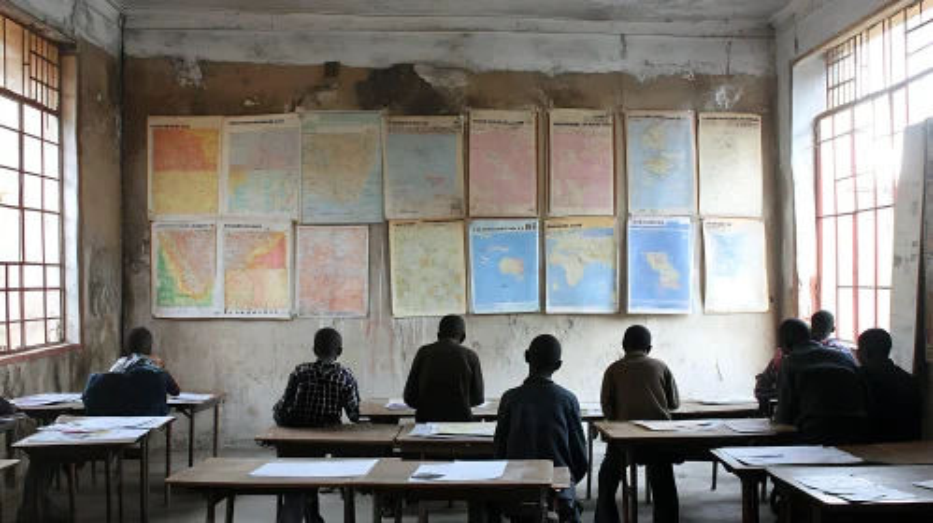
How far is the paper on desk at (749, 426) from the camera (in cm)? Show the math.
Edges: (725, 426), (772, 426)
Real size ~ 24.0 cm
Apparent size = 772 - 725 = 47 px
Focal length ~ 810 px
Depth = focal length * real size / apparent size = 810 * 24.0 / 47 = 413.6 cm
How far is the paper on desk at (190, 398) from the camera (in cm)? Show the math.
Edges: (169, 396), (210, 398)
Real size ~ 27.8 cm
Apparent size = sqrt((210 - 169)**2 + (398 - 396)**2) = 41 px
Depth = focal length * real size / apparent size = 810 * 27.8 / 41 = 549.2 cm
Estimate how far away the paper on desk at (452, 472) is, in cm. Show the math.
Edges: (414, 471), (504, 470)
Real size ~ 34.0 cm
Apparent size = sqrt((504 - 414)**2 + (471 - 470)**2) = 90 px
Depth = focal length * real size / apparent size = 810 * 34.0 / 90 = 306.0 cm
